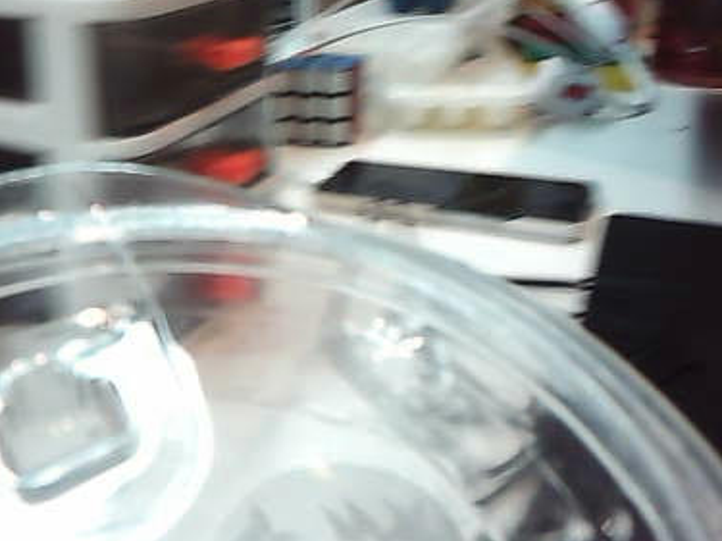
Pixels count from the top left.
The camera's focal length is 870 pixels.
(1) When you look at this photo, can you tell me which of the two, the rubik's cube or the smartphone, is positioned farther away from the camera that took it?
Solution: That's the rubik's cube.
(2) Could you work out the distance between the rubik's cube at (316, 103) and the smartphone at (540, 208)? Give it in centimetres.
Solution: I get 20.6 cm.
